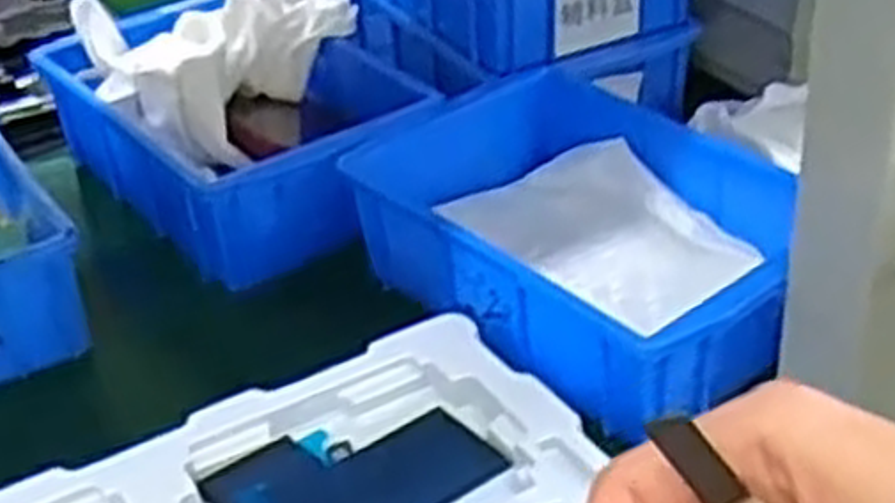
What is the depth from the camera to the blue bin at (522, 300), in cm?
59.1
